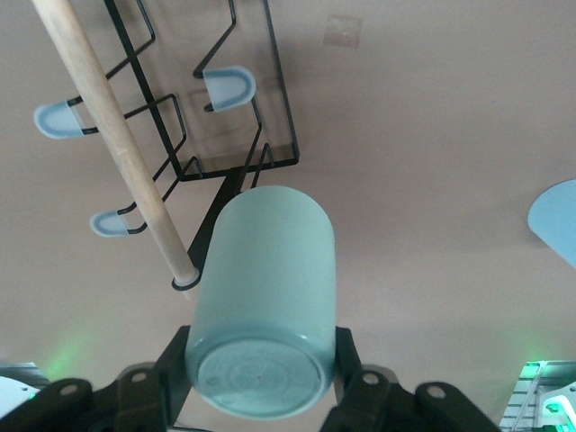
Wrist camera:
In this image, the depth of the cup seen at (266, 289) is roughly 5.1 in.
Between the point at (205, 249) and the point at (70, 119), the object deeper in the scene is the point at (205, 249).
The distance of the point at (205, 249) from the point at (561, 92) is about 13.1 in.
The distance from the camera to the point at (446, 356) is 20.8 in.
